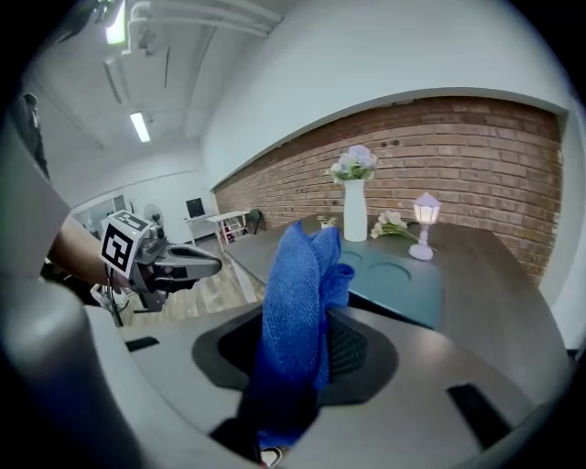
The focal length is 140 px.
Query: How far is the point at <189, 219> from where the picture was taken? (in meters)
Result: 3.218 meters, roughly.
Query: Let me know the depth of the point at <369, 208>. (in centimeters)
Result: Somewhere near 84.3 centimeters.
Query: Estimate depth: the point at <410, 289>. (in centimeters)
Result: The point at <410, 289> sits about 24.2 centimeters away.
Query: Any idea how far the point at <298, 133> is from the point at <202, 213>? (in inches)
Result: approx 139.6 inches
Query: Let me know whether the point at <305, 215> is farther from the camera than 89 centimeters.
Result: Yes.
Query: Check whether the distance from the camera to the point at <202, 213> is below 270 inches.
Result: Yes.
